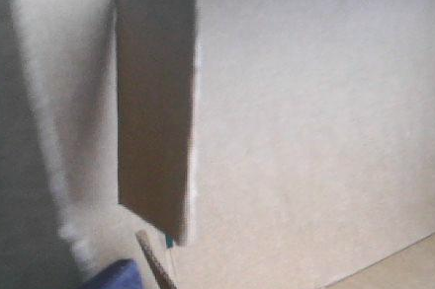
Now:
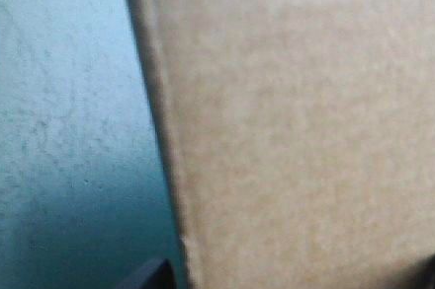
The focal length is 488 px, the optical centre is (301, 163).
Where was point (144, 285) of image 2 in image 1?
on the gripper
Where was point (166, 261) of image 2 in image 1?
on the gripper
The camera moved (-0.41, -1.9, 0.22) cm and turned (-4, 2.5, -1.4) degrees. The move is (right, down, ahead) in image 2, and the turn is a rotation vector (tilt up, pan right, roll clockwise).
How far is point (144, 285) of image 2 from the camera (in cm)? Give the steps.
Match in image 1: it moves with the camera, so can't triangulate
Depth by eye ≈ 9.9 cm
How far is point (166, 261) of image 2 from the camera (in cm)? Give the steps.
Match in image 1: it moves with the camera, so can't triangulate
Depth by eye ≈ 11.1 cm
